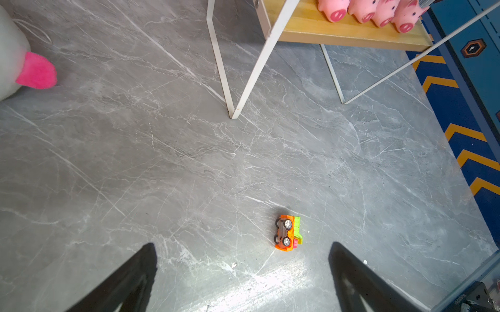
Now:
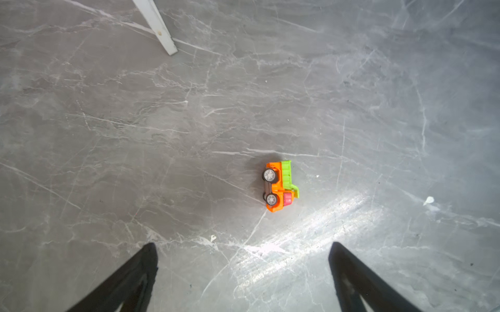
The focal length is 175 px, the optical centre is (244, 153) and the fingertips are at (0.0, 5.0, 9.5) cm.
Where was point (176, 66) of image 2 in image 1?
[232, 127]
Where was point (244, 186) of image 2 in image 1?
[262, 227]
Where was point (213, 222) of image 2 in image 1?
[236, 251]
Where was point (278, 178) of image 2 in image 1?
[292, 227]
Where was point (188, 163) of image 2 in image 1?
[227, 199]
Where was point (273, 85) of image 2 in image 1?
[290, 162]
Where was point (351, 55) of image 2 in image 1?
[333, 160]
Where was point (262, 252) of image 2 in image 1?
[267, 283]
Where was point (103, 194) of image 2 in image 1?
[151, 207]
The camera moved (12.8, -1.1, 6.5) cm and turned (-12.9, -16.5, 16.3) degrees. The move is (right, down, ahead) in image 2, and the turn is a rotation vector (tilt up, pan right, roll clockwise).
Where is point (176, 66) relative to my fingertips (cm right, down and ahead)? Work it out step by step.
Match in image 1: (232, 127)
Lens distortion: small
Corrected for the turn = (232, 127) rotated by (12.9, 16.5, -16.3) degrees = (270, 81)
Disparity in x = 270 - 176 = 94 px
Pixels from centre = 270 - 244 = 26 px
Depth = (focal length × move right - pixels from centre × move ahead) / disparity = (175 × 12.8 - 26 × 6.5) / 94 = (2240 - 169) / 94 = 2071 / 94 = 22.0 cm
Right of the camera ≈ -8.6 cm
Down from the camera ≈ -10.2 cm
From the fingertips = (right, down, depth) - fingertips = (-8.6, -10.2, 22.0) - (0.0, 5.0, 9.5) = (-8.6, -15.2, 12.5) cm
If I closed now, would that point be between the fingertips? no
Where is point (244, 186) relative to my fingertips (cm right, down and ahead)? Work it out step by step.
Match in image 1: (262, 227)
Lens distortion: small
Corrected for the turn = (262, 227) rotated by (12.9, 16.5, -16.3) degrees = (328, 173)
Disparity in x = 328 - 244 = 84 px
Pixels from centre = 328 - 244 = 84 px
Depth = (focal length × move right - pixels from centre × move ahead) / disparity = (175 × 12.8 - 84 × 6.5) / 84 = (2240 - 546) / 84 = 1694 / 84 = 20.2 cm
Right of the camera ≈ -0.1 cm
Down from the camera ≈ 3.5 cm
From the fingertips = (right, down, depth) - fingertips = (-0.1, 3.5, 20.2) - (0.0, 5.0, 9.5) = (-0.1, -1.5, 10.7) cm
If I closed now, would that point be between the fingertips? no
